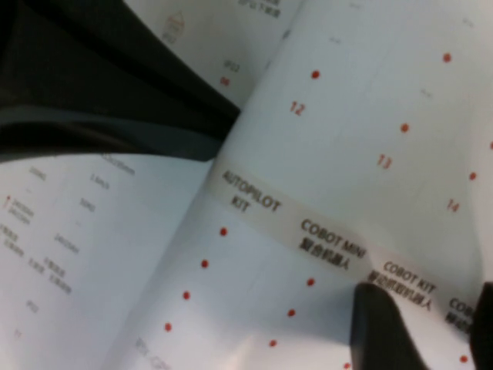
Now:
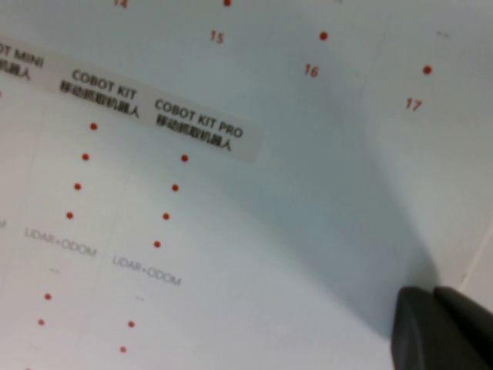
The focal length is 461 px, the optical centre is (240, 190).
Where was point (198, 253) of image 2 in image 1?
out of view
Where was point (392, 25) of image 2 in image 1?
out of view
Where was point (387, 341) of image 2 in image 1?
out of view
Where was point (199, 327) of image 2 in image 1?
out of view
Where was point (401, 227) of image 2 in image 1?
out of view
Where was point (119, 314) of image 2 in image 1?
out of view
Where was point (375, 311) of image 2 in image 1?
out of view
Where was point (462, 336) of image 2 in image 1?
on the gripper
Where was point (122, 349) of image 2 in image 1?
out of view
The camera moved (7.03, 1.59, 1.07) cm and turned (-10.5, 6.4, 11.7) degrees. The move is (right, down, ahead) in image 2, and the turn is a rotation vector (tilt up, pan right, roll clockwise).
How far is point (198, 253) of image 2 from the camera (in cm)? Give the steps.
Same point in image 1: out of view, so can't triangulate
Depth ≈ 12.6 cm
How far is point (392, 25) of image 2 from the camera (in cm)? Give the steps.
Same point in image 1: out of view, so can't triangulate
Depth ≈ 11.0 cm
